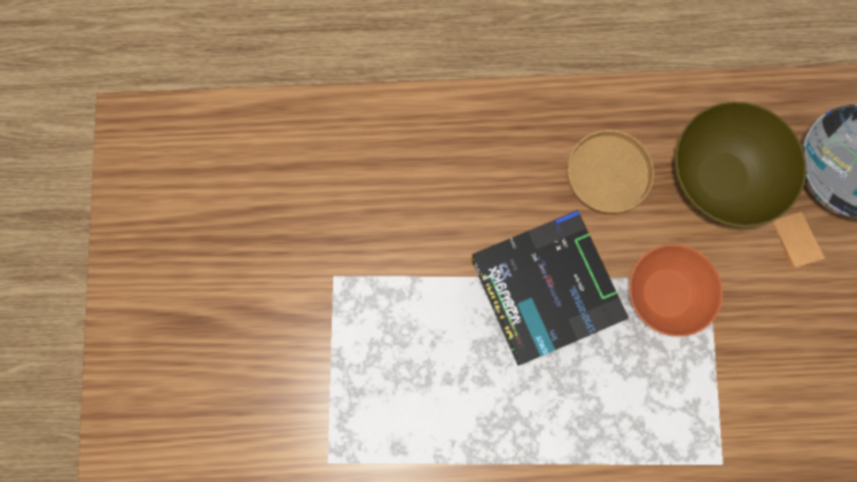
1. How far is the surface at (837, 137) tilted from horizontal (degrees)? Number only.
31
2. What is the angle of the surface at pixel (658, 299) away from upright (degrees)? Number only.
90
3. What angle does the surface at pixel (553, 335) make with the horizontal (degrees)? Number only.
0
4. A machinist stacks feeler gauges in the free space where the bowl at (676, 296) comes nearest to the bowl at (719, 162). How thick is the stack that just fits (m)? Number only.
0.05
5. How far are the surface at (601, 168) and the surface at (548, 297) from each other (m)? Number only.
0.23
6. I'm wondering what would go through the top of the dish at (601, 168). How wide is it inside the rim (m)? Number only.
0.12
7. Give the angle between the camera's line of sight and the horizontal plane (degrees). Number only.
79
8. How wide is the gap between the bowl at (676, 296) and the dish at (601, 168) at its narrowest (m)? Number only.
0.07
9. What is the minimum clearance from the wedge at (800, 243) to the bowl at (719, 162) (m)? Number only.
0.04
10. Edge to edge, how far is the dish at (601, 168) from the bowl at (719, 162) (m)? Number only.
0.03
